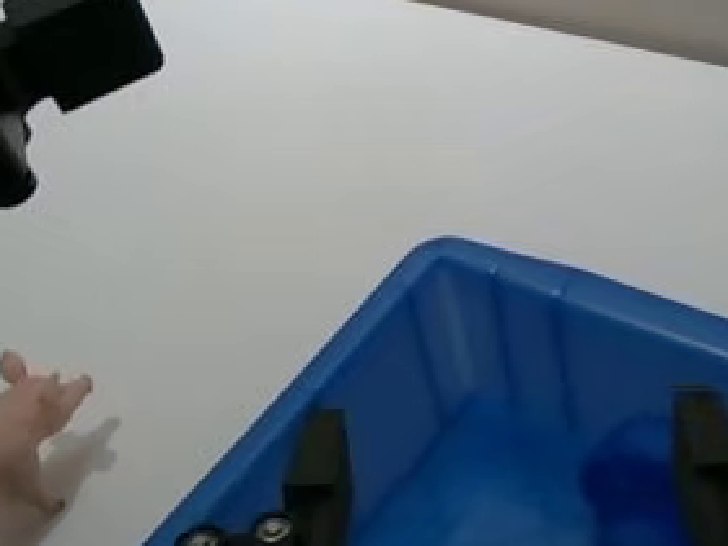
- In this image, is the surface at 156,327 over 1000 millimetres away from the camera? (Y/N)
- N
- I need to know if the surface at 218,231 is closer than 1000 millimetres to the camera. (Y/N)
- Y
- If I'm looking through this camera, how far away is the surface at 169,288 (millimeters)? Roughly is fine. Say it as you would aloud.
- Four hundred sixty millimetres
